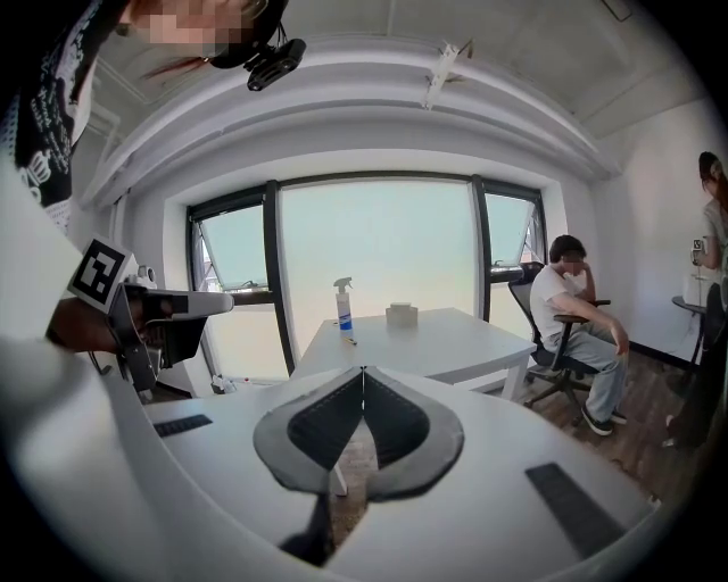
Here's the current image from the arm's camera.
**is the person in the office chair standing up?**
No, they're sitting down.

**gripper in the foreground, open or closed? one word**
Closed

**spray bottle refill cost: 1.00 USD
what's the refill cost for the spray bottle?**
The refill costs 1.00 USD.

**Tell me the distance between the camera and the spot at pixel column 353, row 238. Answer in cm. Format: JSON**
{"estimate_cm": 127}

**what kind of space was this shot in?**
A room with white tables

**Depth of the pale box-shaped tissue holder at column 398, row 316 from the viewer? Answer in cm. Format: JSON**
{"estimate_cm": 78}

